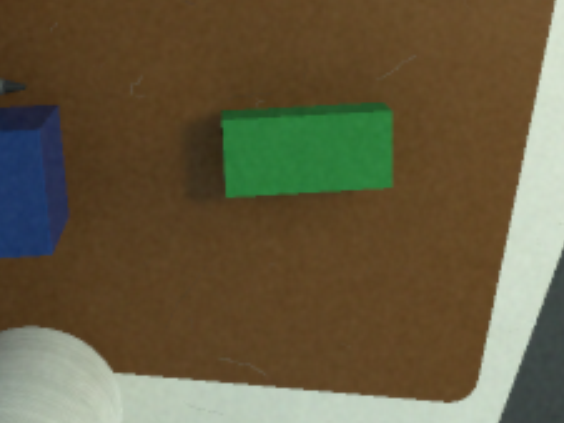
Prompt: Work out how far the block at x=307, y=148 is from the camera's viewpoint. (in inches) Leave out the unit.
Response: 13.3

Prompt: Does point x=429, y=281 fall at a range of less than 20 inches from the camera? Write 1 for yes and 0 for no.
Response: 1

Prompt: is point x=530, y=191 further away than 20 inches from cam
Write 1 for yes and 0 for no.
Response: 0

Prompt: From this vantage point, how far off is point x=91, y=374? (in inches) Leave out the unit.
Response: 14.0

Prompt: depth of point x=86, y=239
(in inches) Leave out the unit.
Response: 14.1

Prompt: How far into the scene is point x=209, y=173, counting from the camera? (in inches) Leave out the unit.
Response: 13.9

